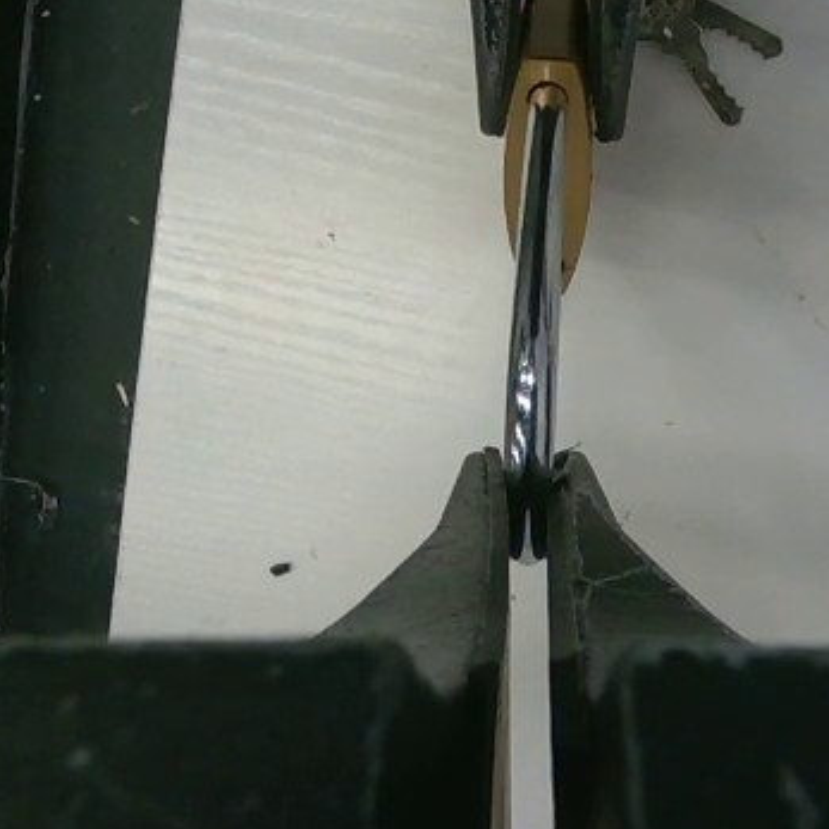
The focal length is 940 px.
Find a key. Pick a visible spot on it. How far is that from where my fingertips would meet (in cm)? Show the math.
Where the fingertips would meet: at (535, 469), depth: about 14.9 cm
Key: at (682, 37), depth: about 21.8 cm
Ahead = object depth - fingertip depth = 21.8 - 14.9 = 6.9 cm
Right of the fingertips: about 3.3 cm
Down from the fingertips: about -9.3 cm
Distance = sqrt(ahead^2 + right^2 + down^2) = sqrt(6.9^2 + 3.3^2 + (-9.3)^2) = 12.0 cm
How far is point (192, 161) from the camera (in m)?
0.227
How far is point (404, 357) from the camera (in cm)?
23.5
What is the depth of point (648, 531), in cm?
24.2
